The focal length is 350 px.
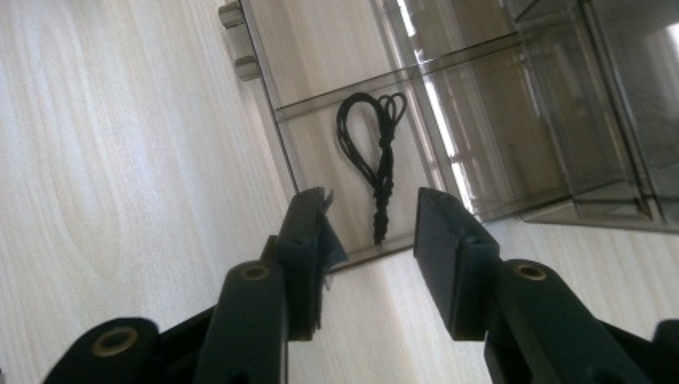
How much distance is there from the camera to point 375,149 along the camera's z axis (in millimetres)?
170

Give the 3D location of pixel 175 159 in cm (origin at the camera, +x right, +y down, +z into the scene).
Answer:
(-8.0, -1.6, 17.0)

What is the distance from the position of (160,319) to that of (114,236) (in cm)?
4.7

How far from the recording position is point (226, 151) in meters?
0.170

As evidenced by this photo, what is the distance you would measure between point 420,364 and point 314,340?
53 mm

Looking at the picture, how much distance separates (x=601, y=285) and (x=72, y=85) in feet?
0.919

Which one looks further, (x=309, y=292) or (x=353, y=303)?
(x=353, y=303)

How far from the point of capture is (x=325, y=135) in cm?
17.0

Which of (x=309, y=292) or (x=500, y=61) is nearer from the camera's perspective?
(x=309, y=292)

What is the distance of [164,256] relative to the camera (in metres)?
0.169

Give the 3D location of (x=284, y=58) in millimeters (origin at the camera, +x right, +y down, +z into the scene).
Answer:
(-27, -65, 169)

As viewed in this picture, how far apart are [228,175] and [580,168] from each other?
173 mm

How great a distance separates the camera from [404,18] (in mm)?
170

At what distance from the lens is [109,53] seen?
6.66 inches

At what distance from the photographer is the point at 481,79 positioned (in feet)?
0.556

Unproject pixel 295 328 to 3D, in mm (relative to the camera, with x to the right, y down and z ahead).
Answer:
(-9, 28, 72)

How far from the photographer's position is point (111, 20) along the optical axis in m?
0.169

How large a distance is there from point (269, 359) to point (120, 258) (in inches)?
6.08

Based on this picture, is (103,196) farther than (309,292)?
Yes

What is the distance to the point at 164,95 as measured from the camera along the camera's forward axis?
6.68 inches
